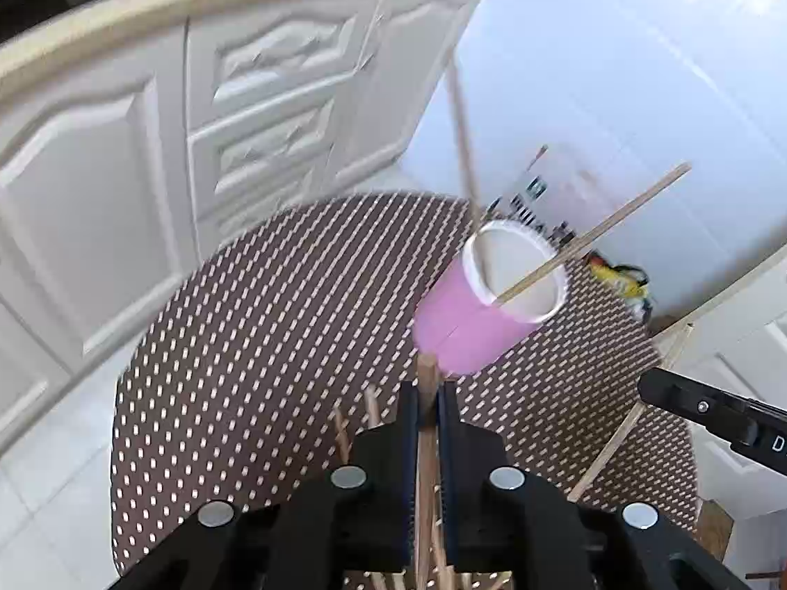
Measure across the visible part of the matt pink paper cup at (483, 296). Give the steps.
Actual size ≈ 7.2 cm
Edge pixels: (450, 264), (524, 337)
Size in the image = √((524 − 450)² + (337 − 264)²) = 104 px
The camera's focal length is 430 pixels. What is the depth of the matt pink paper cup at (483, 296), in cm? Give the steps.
Distance = focal length × actual size ÷ size in the image = 430 × 7.2 ÷ 104 = 29.8 cm
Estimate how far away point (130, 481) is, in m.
0.223
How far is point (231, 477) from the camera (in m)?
0.256
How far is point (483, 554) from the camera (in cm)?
6.8
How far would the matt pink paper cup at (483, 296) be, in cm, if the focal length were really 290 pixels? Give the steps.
Distance = focal length × actual size ÷ size in the image = 290 × 7.2 ÷ 104 = 20.1 cm
